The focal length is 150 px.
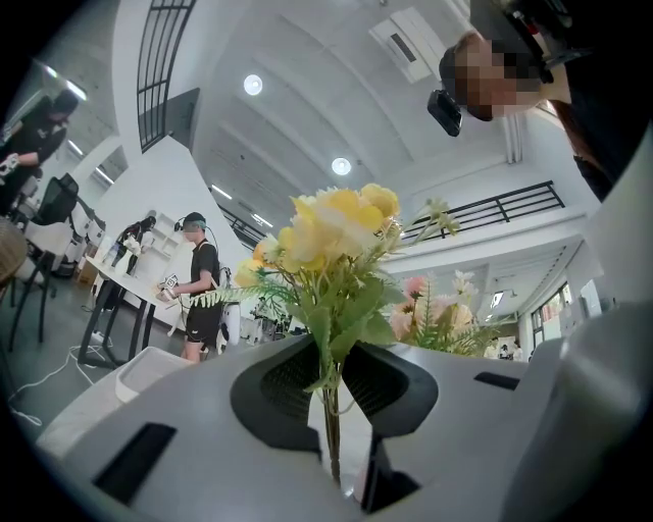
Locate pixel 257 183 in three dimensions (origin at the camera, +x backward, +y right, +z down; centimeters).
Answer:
(-540.4, -273.8, -304.1)

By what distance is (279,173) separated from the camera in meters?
5.017

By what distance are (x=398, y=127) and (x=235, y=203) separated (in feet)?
23.002

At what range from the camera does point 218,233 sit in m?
2.743

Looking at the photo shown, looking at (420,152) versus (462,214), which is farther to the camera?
(420,152)

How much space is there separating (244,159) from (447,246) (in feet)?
21.245

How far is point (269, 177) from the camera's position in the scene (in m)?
5.213

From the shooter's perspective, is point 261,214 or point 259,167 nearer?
point 259,167

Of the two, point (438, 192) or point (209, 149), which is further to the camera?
point (209, 149)

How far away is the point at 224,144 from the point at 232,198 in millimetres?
2592

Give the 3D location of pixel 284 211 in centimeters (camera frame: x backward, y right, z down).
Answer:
(-653.4, -190.7, -215.4)

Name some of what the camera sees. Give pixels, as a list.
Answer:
- thin stems [332, 427]

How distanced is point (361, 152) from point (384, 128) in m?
0.917

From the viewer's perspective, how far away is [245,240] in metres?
4.524

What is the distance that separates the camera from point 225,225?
2.896m

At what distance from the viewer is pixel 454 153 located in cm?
281.0

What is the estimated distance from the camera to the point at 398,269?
2581 mm

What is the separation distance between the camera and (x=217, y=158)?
14.777 ft
